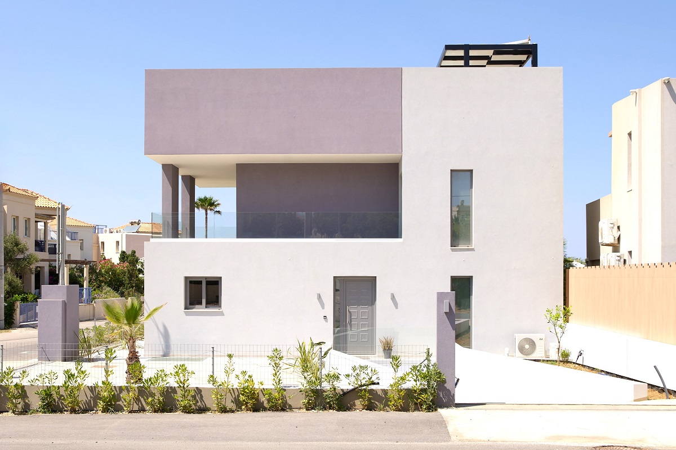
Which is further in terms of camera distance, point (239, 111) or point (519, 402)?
point (239, 111)

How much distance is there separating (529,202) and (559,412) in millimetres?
7776

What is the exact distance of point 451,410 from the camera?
10.8 meters

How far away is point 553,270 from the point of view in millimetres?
17188

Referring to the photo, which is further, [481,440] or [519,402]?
[519,402]

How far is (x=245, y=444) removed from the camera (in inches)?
355

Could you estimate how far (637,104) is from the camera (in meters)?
16.6

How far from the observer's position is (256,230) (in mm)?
17344

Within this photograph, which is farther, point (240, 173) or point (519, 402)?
point (240, 173)

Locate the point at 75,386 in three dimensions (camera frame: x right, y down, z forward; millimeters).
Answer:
(-4648, 2871, 11031)

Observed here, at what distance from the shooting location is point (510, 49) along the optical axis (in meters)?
20.0

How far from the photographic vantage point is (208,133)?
17391 mm

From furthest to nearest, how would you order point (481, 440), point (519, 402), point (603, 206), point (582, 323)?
point (603, 206) → point (582, 323) → point (519, 402) → point (481, 440)

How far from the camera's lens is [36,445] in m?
9.01

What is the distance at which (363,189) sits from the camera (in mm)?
18953

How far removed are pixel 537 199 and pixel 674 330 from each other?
20.4 feet

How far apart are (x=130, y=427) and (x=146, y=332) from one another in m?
7.31

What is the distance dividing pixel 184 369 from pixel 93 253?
59862mm

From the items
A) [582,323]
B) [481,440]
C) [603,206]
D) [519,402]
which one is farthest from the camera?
[603,206]

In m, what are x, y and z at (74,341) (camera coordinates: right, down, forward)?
(-6.61, 2.93, 15.62)

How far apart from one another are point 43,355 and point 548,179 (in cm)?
1356

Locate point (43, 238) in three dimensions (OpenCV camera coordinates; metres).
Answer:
(-21.28, 1.00, 45.00)

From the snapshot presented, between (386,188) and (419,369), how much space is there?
8.77 meters
